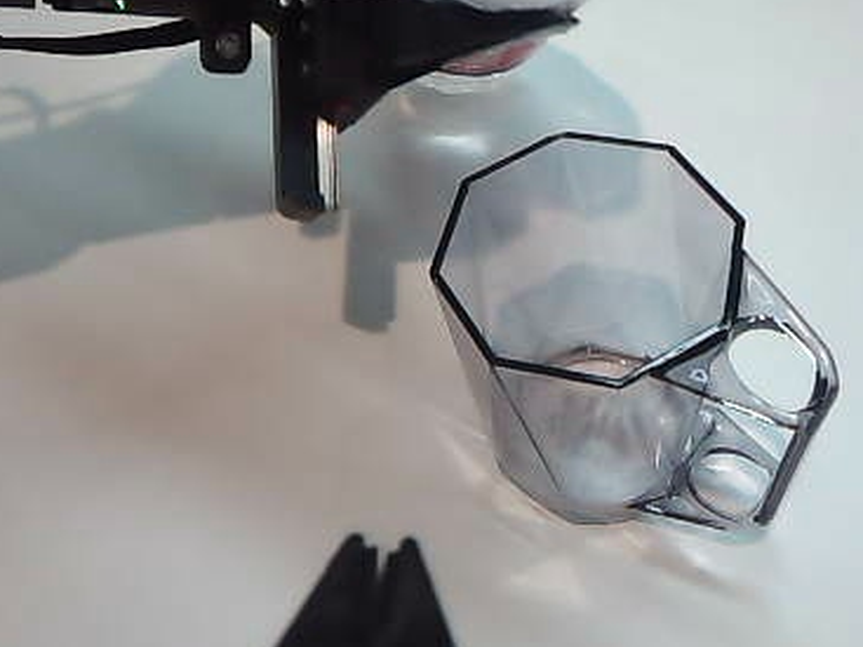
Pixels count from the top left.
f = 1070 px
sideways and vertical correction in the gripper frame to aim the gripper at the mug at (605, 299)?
right: 1.7 inches and down: 5.3 inches
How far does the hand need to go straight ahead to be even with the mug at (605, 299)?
about 8.3 inches
